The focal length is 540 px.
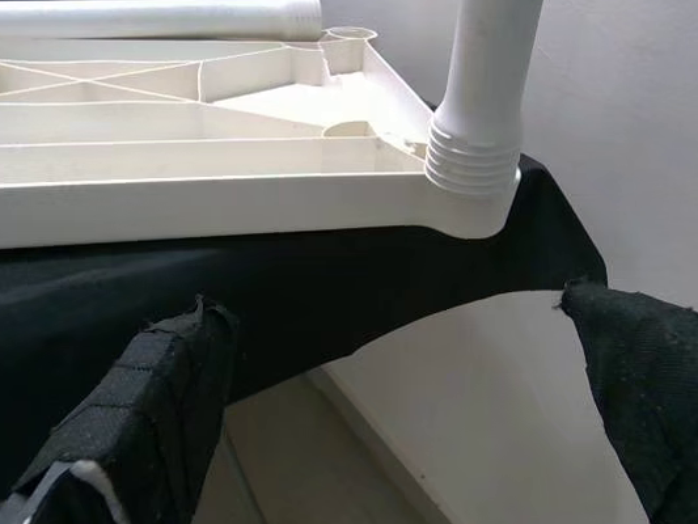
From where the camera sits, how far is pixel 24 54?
479 millimetres

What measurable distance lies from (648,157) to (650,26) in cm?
9.7

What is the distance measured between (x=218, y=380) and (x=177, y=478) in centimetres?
1.9

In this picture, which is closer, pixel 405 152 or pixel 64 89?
pixel 405 152

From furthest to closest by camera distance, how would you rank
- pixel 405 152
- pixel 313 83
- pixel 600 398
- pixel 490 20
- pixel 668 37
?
pixel 313 83 > pixel 668 37 > pixel 405 152 > pixel 490 20 > pixel 600 398

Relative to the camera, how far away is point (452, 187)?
29.4 cm

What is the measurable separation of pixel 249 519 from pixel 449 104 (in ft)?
2.618

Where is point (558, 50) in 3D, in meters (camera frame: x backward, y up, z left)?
(-0.454, 0.181, -0.180)

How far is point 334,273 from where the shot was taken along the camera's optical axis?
30.4cm

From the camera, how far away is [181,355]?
8.0cm

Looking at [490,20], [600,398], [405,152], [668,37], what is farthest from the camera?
[668,37]

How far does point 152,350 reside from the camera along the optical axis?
7.8 cm

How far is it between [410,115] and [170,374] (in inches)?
14.19

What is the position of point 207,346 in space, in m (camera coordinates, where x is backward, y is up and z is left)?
(-0.089, -0.014, 0.023)

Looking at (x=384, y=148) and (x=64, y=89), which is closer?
(x=384, y=148)

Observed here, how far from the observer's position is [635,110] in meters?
0.418

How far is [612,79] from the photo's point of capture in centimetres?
42.5

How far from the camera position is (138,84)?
16.73 inches

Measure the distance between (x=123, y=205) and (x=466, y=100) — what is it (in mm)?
178

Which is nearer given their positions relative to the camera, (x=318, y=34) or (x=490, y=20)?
(x=490, y=20)

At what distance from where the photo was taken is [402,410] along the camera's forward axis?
85.2 centimetres

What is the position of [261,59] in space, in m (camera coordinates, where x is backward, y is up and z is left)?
(-0.506, 0.189, 0.081)
